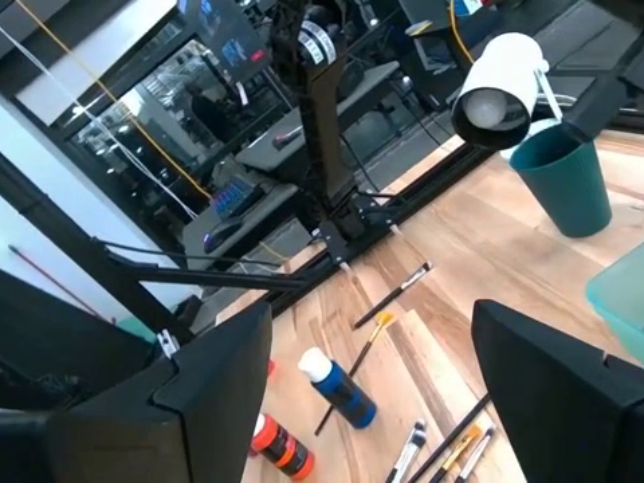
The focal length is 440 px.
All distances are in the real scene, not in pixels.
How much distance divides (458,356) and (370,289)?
0.221m

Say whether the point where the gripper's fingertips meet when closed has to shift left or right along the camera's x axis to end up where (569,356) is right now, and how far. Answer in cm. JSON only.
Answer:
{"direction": "right", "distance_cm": 2.7}

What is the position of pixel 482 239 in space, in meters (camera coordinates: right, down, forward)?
(0.215, -0.003, 0.573)

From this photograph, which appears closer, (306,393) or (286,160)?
(306,393)

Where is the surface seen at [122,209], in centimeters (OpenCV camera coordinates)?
(-165.8, -26.4, 366.7)

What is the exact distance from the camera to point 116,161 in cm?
358.9

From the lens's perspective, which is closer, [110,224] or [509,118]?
[509,118]

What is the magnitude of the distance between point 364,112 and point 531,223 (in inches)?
28.91

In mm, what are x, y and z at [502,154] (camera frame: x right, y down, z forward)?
(294, -141, 693)

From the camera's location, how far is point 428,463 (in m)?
0.373

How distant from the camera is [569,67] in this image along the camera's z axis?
301.7cm

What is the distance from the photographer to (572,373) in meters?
0.067

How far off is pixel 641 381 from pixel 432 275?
20.87 inches

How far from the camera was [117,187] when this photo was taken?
3634 millimetres

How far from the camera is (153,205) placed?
3.705m

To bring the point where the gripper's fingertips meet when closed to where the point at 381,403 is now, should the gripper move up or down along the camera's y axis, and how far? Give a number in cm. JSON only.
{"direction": "down", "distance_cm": 15.6}

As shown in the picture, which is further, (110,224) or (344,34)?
(110,224)

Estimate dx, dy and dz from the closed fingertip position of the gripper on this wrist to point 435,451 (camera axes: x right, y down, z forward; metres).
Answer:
(0.085, 0.166, 0.267)

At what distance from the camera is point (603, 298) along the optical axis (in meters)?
0.327

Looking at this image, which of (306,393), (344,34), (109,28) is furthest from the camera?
(109,28)

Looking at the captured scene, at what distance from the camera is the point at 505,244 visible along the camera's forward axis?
1.758 feet

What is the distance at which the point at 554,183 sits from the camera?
0.424 m

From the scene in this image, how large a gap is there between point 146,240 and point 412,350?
356.0 cm

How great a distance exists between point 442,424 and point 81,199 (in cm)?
370.0

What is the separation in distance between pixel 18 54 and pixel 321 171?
12.204ft

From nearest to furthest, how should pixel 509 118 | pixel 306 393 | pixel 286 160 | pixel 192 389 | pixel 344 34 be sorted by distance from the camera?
1. pixel 192 389
2. pixel 344 34
3. pixel 306 393
4. pixel 509 118
5. pixel 286 160

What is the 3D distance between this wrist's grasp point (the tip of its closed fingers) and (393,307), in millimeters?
486
